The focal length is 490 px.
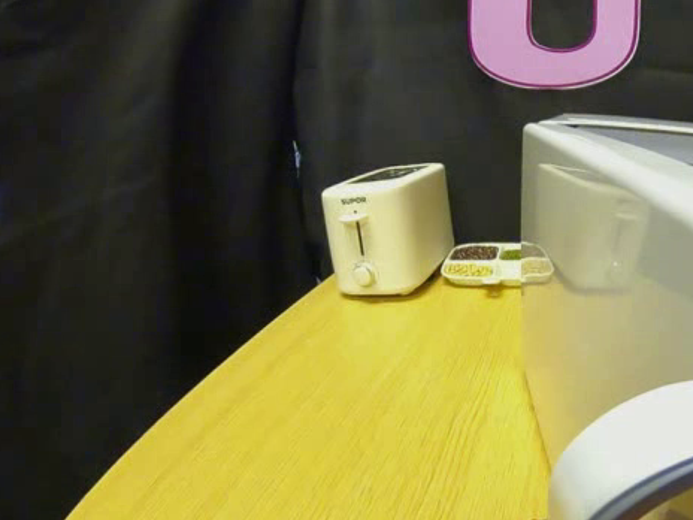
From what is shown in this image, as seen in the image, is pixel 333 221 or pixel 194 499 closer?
pixel 194 499

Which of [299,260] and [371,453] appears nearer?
[371,453]

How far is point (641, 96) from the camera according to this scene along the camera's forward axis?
0.575m

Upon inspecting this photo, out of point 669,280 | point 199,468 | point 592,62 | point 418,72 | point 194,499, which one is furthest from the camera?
point 418,72

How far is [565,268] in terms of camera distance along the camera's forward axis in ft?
0.690

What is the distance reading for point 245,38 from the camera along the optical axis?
70.4 centimetres

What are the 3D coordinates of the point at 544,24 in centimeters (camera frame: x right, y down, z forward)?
(25.1, -42.4, 61.7)

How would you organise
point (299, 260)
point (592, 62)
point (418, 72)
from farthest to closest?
1. point (299, 260)
2. point (418, 72)
3. point (592, 62)

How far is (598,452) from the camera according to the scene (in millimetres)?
78

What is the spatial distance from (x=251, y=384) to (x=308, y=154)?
519 millimetres

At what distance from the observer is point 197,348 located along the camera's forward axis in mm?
691

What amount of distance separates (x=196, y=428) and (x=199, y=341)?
0.308 meters

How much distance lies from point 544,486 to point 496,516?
0.042m

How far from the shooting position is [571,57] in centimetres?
61.3

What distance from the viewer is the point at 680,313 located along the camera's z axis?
0.304 feet

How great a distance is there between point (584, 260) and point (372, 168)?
0.684 metres

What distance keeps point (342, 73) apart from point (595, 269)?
73.6cm

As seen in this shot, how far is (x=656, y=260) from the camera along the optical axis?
0.350ft

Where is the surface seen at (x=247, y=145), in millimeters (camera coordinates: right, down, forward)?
(-177, -208, 760)

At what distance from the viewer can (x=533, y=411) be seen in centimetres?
33.6

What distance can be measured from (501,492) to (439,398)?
0.418 feet

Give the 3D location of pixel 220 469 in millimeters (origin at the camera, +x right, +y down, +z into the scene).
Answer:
(-115, 171, 337)

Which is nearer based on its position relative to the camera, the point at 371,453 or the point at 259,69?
the point at 371,453
